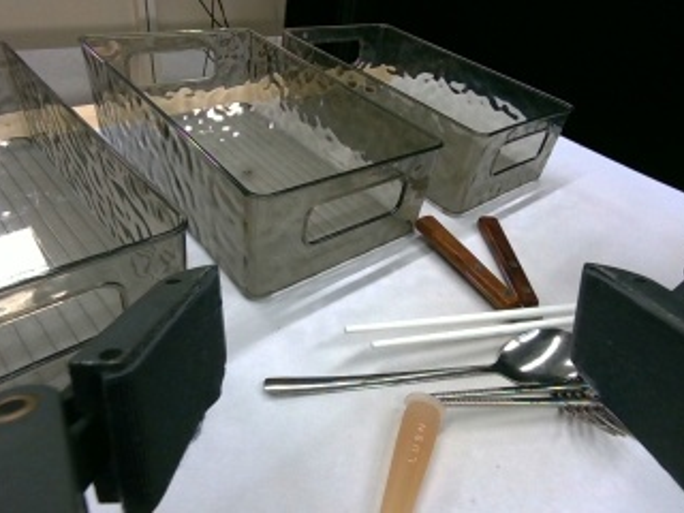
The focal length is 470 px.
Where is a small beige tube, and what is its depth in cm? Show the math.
Pixel: (422, 422)
Opposite edges: (395, 450), (428, 459)
Span in pixels = √((428 - 395)² + (459 - 450)²) = 34 px
Physical span ≈ 1.5 cm
Depth = focal length × physical span / span in pixels = 470 × 1.5 / 34 = 20.7 cm
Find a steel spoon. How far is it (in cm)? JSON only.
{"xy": [535, 355], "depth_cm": 26.5}
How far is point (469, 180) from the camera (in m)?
0.37
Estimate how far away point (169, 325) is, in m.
0.07
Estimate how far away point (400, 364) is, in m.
0.26
